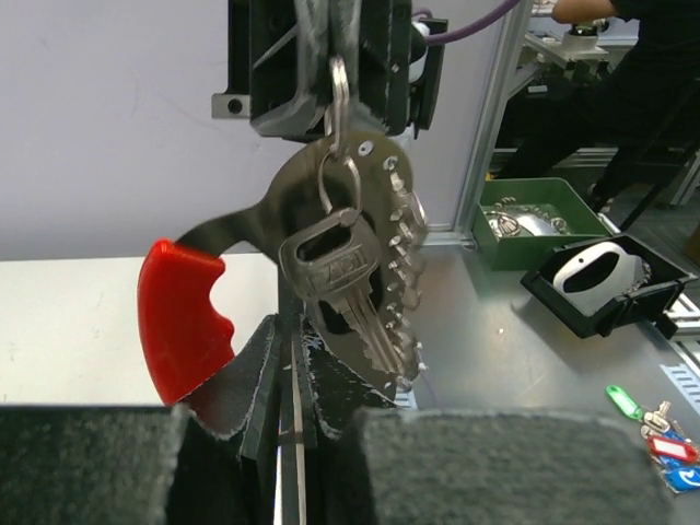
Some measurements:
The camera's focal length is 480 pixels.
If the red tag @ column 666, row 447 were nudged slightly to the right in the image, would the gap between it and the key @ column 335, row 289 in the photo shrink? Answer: no
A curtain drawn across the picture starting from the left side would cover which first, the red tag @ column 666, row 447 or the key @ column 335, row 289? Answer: the key
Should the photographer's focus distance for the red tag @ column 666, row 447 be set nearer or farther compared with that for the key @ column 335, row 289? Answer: nearer
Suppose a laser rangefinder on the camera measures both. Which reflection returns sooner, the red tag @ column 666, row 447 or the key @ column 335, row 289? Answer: the red tag
